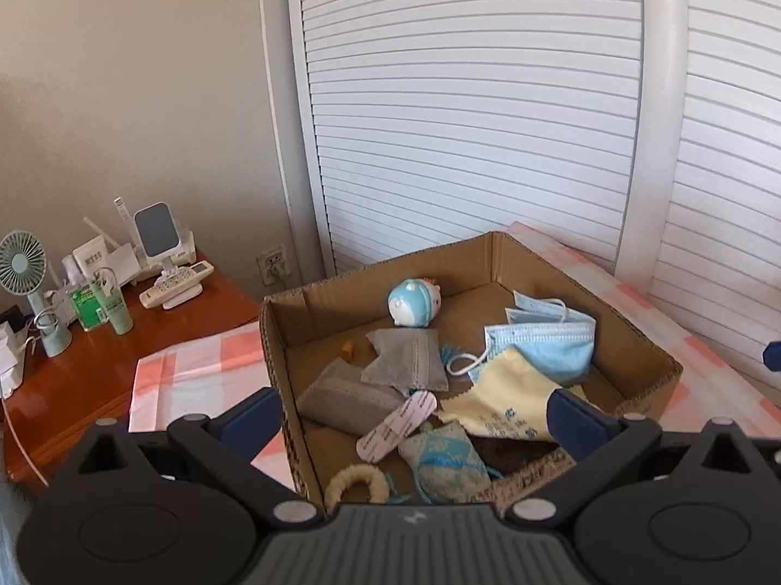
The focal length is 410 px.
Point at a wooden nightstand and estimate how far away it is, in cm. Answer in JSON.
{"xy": [83, 385], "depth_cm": 42.2}
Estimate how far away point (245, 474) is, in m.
0.07
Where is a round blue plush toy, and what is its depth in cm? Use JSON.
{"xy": [414, 301], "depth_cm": 36.9}
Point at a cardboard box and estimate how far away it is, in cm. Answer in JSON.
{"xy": [308, 324], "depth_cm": 37.6}
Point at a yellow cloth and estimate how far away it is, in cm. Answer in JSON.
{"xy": [505, 405], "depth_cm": 28.3}
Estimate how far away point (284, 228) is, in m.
1.00
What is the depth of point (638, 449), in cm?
7.5
